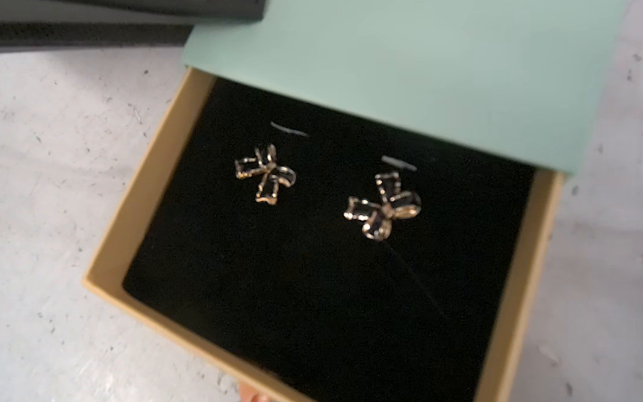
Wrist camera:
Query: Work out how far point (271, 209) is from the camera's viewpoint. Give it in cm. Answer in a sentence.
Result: Point (271, 209) lies at roughly 12.0 cm from the camera.
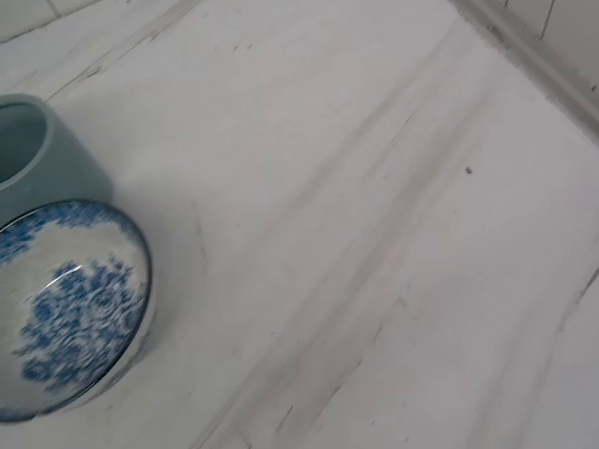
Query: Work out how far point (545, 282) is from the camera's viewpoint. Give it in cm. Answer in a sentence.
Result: Point (545, 282) lies at roughly 26.1 cm from the camera.
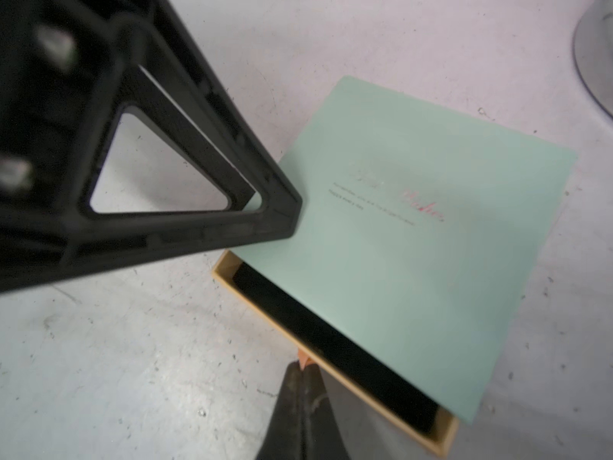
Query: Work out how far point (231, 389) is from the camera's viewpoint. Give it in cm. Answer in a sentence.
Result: Point (231, 389) lies at roughly 11.2 cm from the camera.
